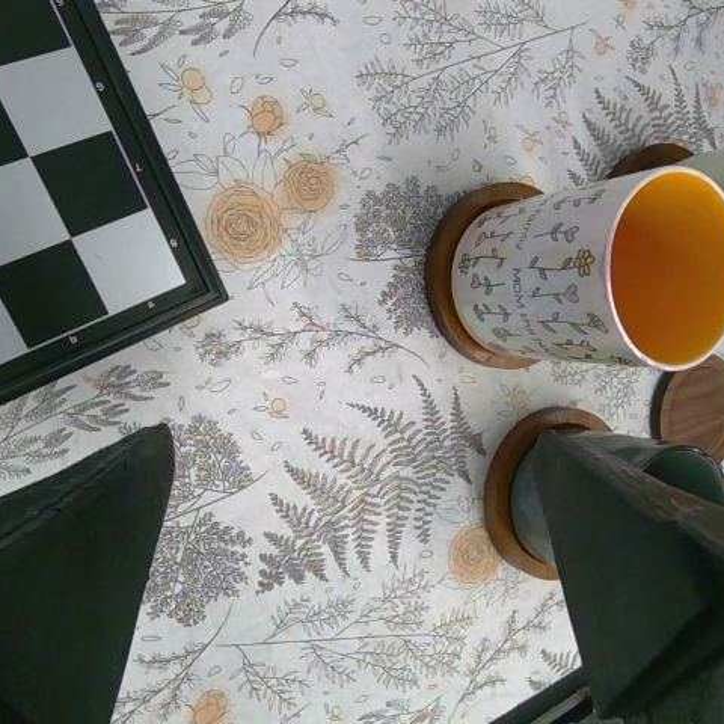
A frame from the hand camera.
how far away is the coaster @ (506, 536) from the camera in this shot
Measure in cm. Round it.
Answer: ~40 centimetres.
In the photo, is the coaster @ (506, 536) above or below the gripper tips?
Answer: Below.
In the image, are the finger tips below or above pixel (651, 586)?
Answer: Above.
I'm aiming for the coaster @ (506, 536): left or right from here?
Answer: Right.
